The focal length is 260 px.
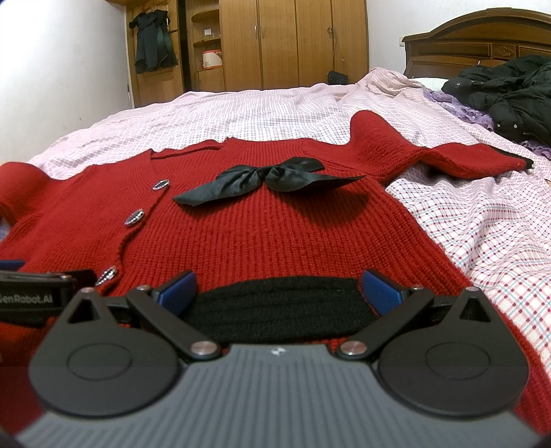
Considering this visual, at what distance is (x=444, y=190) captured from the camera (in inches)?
8.07

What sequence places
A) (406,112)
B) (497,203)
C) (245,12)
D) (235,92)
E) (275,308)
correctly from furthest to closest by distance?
(245,12)
(235,92)
(406,112)
(497,203)
(275,308)

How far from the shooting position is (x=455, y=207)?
0.578 feet

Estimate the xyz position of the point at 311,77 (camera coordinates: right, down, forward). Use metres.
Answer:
(0.329, -1.562, 2.539)

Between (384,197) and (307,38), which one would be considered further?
(307,38)

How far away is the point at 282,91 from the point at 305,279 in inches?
50.95

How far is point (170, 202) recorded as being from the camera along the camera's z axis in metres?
0.233

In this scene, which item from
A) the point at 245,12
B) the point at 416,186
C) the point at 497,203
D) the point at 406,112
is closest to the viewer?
the point at 497,203

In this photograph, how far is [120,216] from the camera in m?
0.218

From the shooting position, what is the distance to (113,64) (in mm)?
2346

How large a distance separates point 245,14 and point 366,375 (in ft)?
10.040

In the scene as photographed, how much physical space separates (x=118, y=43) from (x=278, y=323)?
393.1 centimetres

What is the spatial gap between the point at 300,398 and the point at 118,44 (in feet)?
12.922

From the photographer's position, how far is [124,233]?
0.188 metres

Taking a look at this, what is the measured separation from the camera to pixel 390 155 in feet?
0.776

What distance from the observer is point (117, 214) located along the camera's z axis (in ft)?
0.730

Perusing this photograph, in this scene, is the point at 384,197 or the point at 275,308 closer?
the point at 275,308

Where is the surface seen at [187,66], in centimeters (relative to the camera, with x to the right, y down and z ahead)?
(-124.9, -200.4, 280.9)

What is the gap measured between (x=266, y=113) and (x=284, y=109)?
0.067m

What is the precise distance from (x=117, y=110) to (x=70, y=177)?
126.38 inches

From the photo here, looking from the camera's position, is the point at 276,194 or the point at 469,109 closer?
the point at 276,194

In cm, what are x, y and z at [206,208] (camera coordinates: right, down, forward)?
(-6.4, -0.7, 21.2)

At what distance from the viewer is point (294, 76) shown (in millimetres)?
2524
